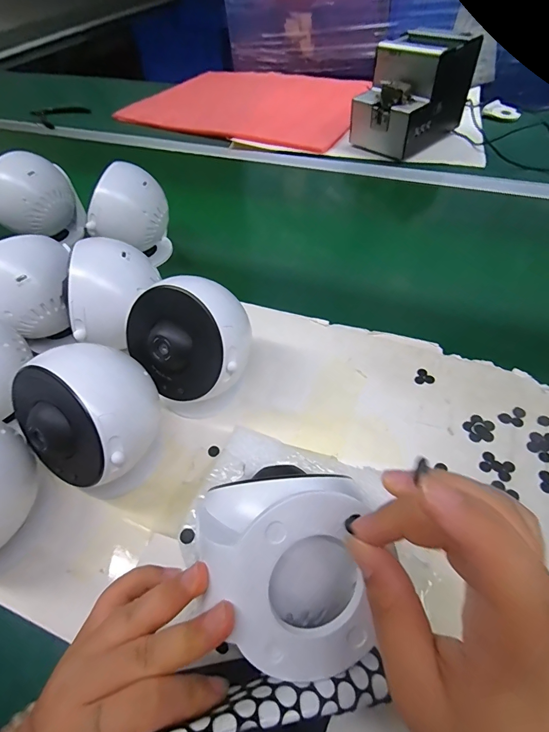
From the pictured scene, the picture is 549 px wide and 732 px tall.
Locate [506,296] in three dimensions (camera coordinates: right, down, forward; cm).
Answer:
(70.3, -21.0, 111.8)

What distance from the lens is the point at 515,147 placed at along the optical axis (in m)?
0.638

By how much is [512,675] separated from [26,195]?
634 mm

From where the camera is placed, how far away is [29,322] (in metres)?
0.365

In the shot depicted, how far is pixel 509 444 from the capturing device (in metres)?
0.324

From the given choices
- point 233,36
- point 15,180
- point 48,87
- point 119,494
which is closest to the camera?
point 119,494

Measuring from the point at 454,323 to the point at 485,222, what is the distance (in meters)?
0.317

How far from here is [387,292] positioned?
4.330 feet

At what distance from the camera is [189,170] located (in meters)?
1.060

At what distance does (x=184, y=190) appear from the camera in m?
1.120

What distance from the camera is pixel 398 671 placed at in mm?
131

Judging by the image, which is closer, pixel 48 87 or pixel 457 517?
pixel 457 517

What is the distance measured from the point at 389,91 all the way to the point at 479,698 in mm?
788

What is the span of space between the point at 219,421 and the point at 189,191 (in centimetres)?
99.3

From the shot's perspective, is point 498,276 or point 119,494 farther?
point 498,276

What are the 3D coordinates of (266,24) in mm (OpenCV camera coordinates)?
(-21, -845, 912)

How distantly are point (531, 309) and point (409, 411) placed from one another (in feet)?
3.195

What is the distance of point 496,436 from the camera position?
0.330 metres

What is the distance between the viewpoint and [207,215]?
48.18 inches

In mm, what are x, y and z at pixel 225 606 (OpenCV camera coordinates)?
(-21, 106, 163)

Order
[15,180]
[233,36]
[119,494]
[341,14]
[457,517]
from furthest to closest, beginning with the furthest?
[233,36]
[341,14]
[15,180]
[119,494]
[457,517]

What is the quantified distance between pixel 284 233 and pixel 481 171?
76.9 cm

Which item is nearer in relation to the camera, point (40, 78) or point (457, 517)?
point (457, 517)
